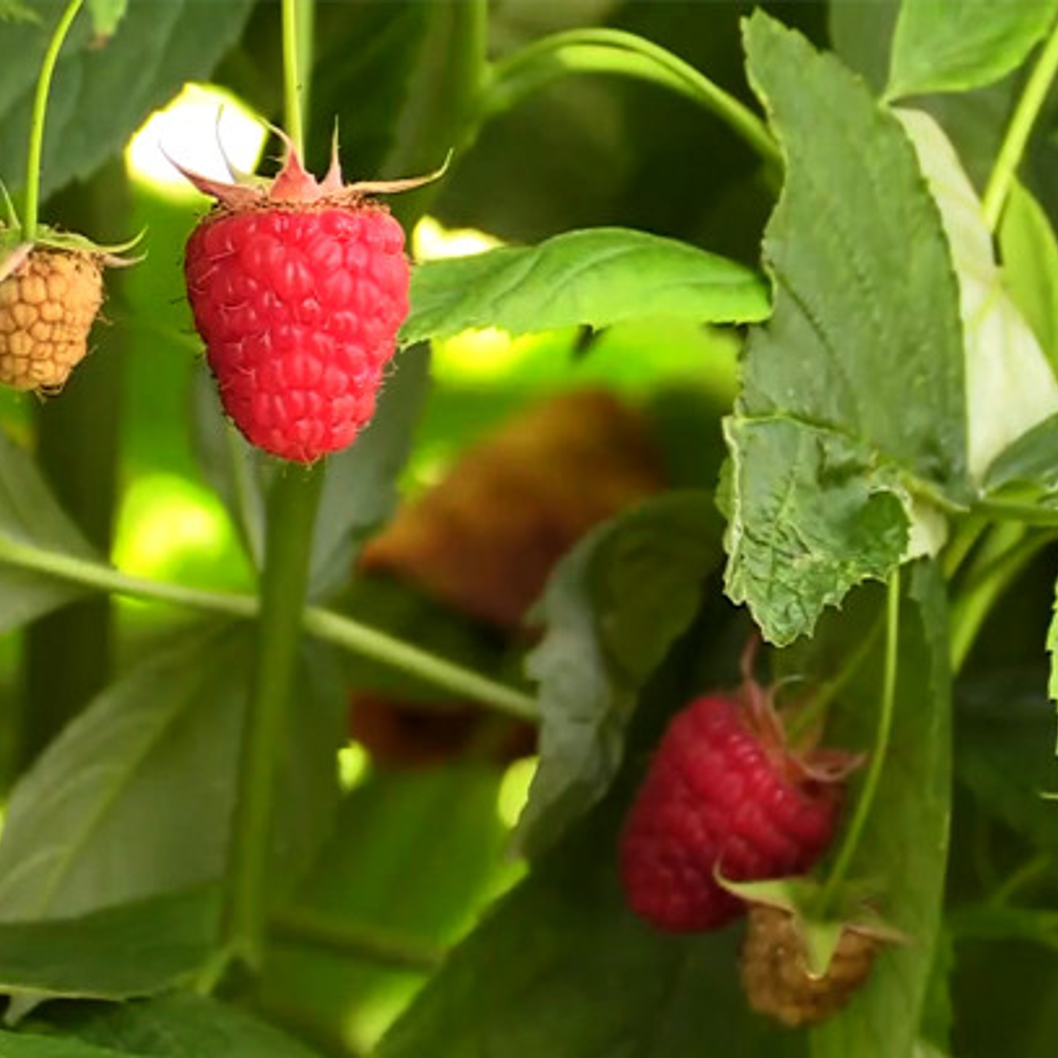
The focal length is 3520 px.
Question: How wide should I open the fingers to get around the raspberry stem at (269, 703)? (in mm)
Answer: 4 mm

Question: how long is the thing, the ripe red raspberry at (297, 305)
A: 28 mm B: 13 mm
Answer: A

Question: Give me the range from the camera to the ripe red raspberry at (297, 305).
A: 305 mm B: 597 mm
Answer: A

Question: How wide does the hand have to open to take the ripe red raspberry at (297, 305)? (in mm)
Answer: 18 mm

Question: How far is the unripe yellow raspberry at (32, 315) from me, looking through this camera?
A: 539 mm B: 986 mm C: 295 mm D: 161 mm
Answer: C

